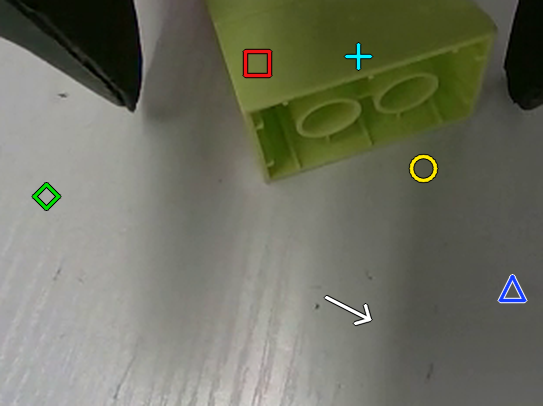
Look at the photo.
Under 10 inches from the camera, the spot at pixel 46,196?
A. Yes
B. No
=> A
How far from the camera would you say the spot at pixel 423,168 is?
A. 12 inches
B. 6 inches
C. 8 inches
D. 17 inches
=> B
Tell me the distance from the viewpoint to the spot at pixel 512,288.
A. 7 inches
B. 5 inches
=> B
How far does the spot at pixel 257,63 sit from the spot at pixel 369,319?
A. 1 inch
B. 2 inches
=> B
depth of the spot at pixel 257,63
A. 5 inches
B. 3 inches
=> A
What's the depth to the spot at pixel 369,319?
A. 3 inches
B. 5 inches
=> B
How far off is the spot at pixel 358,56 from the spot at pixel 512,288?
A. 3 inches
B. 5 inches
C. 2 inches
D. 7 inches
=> C
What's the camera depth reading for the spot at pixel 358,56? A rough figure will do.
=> 5 inches.
